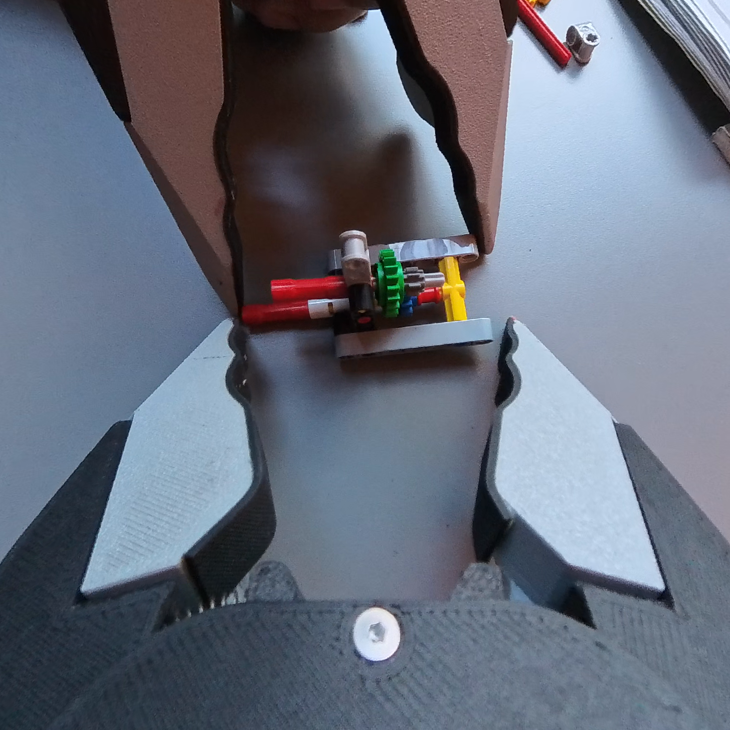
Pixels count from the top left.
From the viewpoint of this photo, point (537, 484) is 0.074 m away.
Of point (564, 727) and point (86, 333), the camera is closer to point (564, 727).
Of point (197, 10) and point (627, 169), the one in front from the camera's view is point (197, 10).
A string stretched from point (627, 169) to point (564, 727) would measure 0.190 m.
